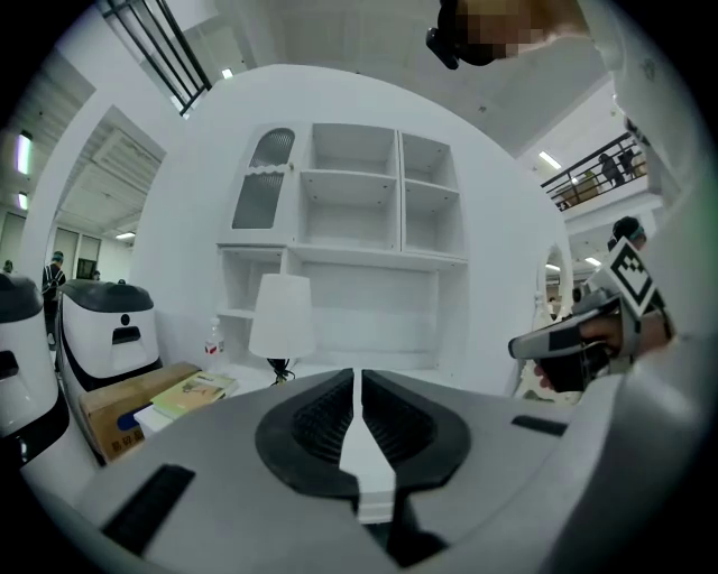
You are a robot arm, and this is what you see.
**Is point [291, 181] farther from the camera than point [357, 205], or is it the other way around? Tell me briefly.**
Point [357, 205], by depth.

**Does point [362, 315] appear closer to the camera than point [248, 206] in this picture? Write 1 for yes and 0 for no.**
0

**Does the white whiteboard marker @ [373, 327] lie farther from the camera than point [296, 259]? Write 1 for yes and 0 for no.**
I can't spot any white whiteboard marker.

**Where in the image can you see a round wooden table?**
I don't see the round wooden table anywhere in the frame.

